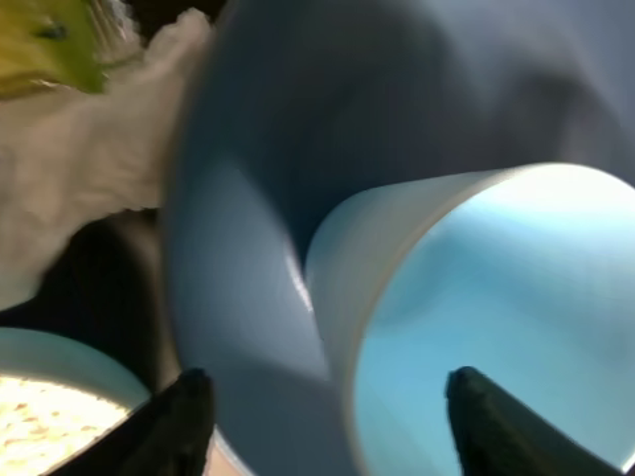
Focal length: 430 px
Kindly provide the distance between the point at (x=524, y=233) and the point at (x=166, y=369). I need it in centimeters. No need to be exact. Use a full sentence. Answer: The Euclidean distance from the point at (x=524, y=233) to the point at (x=166, y=369) measures 12 cm.
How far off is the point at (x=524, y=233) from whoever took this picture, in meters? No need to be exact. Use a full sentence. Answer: Looking through the camera, the point at (x=524, y=233) is about 0.12 m away.
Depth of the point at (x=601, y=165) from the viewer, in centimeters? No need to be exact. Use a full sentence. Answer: Seen from the camera, the point at (x=601, y=165) lies at a depth of 18 cm.
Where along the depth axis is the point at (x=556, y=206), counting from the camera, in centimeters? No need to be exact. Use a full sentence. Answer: Along the camera's viewing axis, the point at (x=556, y=206) is 10 cm out.
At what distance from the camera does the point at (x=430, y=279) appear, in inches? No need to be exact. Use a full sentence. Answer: The point at (x=430, y=279) lies at roughly 6 in from the camera.
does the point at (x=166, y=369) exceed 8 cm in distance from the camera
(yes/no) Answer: Yes.
